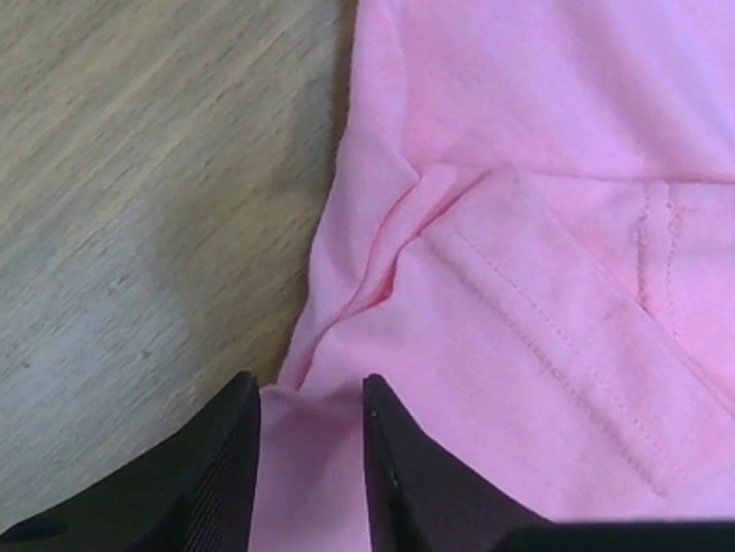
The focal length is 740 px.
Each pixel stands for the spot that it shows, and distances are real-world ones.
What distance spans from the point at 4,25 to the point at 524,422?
0.14 metres

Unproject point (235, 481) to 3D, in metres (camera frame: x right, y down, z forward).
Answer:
(-0.023, 0.035, 0.126)

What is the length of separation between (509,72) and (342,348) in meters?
0.07

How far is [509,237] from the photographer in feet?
0.54

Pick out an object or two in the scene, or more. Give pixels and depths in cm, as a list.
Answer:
- stitched sleeve hem (598,346): 17.3 cm
- t-shirt (635,118): 16.9 cm

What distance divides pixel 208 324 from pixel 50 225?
0.04 metres

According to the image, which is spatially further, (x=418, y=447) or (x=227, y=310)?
(x=227, y=310)

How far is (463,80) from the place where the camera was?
0.16 metres

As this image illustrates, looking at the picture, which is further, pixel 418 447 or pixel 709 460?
pixel 709 460

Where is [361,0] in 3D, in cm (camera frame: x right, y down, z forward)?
(-0.1, -5.6, 15.2)

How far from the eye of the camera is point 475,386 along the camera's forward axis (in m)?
0.17

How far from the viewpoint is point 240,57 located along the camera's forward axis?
157 millimetres

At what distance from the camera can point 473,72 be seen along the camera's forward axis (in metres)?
0.16

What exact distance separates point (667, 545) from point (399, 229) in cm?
12.9

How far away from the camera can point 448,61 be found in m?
0.16

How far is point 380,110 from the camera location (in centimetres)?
15.3

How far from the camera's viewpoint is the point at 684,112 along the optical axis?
170 mm

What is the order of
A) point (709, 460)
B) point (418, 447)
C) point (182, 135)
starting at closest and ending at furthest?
point (418, 447)
point (182, 135)
point (709, 460)
